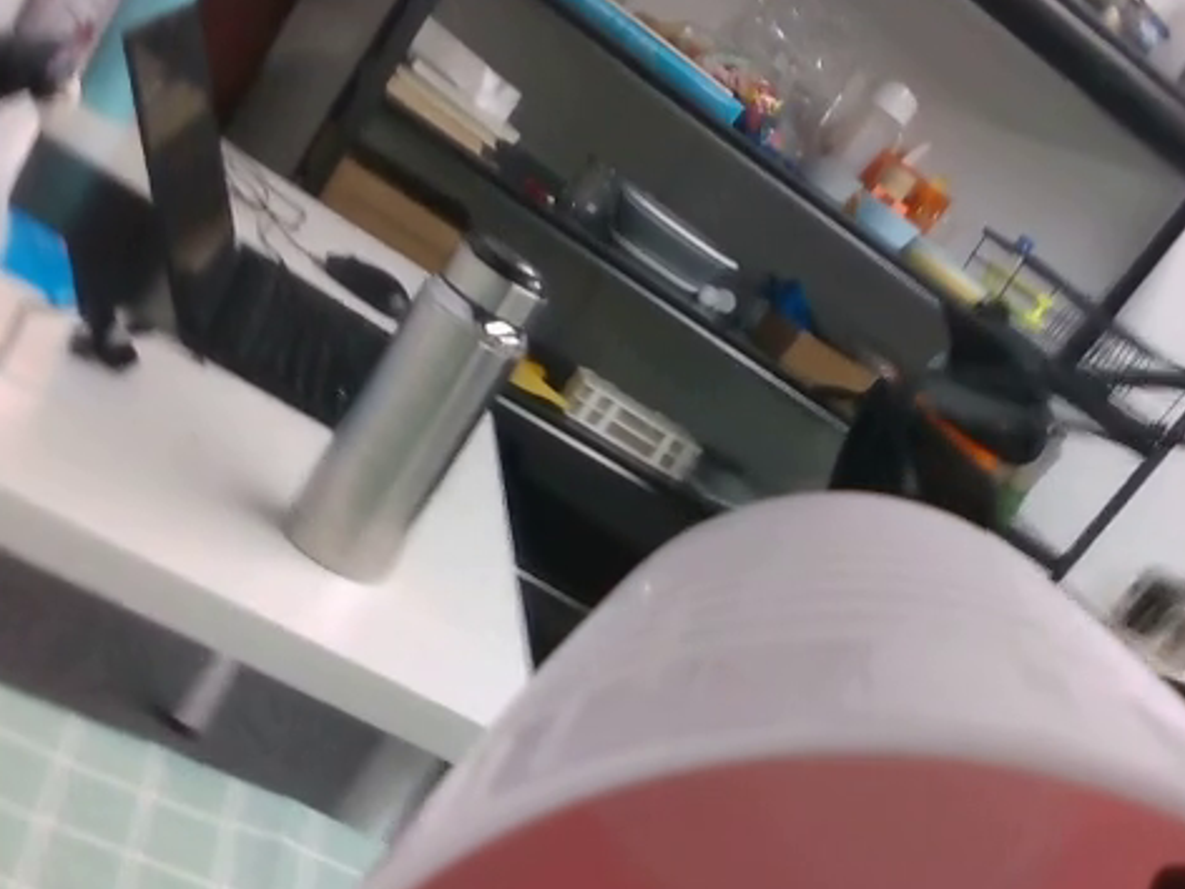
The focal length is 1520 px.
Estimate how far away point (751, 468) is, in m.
2.915
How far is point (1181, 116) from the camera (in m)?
2.587
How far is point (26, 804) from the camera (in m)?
0.654
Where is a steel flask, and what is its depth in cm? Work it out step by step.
Position in the image: (415, 423)
Edges: (324, 568), (511, 253)
Size in the image = √((511 - 324)² + (568 - 253)²) = 366 px
Real size ≈ 25.2 cm
Distance from the camera = focal length × real size / size in the image = 1520 × 25.2 / 366 = 104.7 cm
